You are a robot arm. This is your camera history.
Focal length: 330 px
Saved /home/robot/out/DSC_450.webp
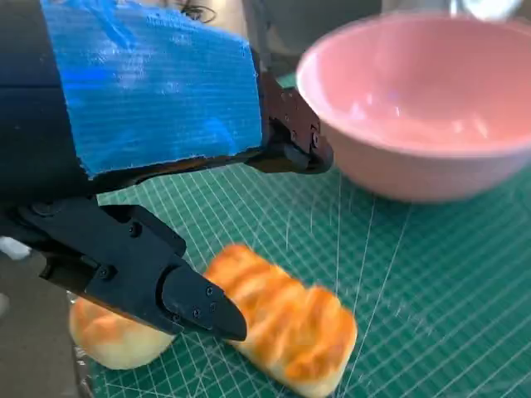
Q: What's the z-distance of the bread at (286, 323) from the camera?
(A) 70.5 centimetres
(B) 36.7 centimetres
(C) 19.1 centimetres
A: (C) 19.1 centimetres
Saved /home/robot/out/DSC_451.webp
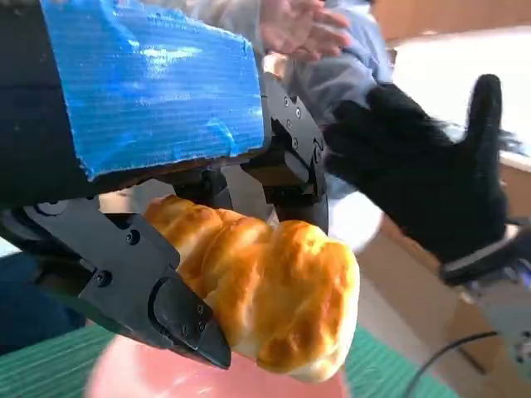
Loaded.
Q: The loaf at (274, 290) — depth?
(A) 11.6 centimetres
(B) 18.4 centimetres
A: (A) 11.6 centimetres
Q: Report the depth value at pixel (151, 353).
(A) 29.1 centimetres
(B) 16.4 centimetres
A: (A) 29.1 centimetres
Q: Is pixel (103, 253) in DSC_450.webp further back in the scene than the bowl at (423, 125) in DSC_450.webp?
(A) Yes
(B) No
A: (B) No
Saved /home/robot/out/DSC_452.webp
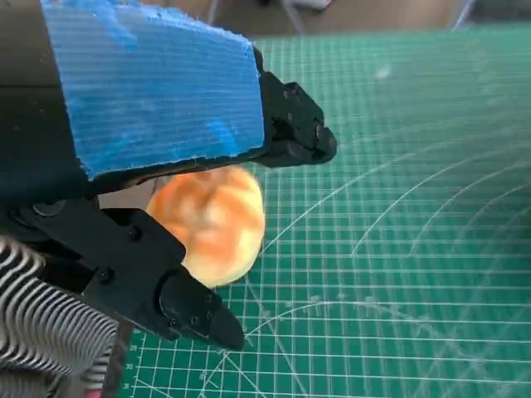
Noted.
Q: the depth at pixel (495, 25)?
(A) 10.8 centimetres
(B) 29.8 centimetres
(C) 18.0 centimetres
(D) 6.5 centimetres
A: (B) 29.8 centimetres
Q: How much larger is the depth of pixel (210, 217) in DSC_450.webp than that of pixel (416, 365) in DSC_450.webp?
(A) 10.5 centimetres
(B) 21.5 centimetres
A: (A) 10.5 centimetres
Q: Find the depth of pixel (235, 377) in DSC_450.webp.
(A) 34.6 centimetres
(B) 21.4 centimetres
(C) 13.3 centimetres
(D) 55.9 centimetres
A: (B) 21.4 centimetres
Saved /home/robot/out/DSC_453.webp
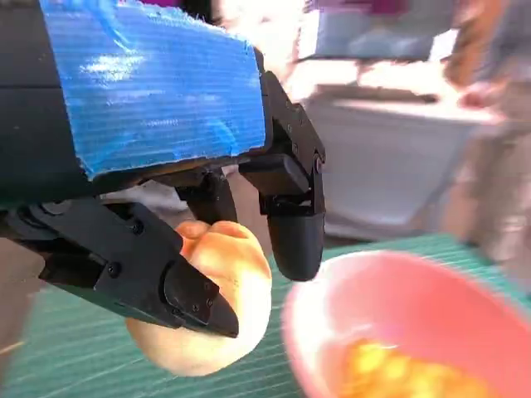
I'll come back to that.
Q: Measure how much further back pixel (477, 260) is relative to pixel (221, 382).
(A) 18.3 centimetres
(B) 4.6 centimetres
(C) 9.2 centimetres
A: (A) 18.3 centimetres
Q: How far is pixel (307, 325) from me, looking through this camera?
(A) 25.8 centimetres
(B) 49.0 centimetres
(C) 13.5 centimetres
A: (A) 25.8 centimetres
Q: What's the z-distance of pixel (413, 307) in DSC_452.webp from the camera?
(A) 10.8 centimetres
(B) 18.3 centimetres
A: (B) 18.3 centimetres
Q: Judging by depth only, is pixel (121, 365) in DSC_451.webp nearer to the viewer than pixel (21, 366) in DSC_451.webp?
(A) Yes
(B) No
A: (A) Yes
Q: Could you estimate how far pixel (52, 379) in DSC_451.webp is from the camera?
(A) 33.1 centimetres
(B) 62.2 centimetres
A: (A) 33.1 centimetres
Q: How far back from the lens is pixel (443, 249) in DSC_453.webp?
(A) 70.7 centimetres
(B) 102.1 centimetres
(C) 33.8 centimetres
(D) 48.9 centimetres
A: (D) 48.9 centimetres
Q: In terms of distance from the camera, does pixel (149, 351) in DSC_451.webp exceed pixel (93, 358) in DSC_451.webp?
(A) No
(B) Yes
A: (A) No
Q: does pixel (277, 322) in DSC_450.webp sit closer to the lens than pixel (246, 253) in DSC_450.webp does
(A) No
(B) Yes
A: (B) Yes
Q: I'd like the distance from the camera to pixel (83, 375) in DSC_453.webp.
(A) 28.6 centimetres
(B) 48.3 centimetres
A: (A) 28.6 centimetres
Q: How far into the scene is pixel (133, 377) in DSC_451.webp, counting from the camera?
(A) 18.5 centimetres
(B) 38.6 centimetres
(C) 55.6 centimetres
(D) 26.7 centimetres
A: (D) 26.7 centimetres
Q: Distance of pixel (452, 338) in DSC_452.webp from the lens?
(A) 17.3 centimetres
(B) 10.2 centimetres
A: (A) 17.3 centimetres
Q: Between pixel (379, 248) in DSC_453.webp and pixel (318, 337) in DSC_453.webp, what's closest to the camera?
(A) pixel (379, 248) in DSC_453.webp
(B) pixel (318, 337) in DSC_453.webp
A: (B) pixel (318, 337) in DSC_453.webp
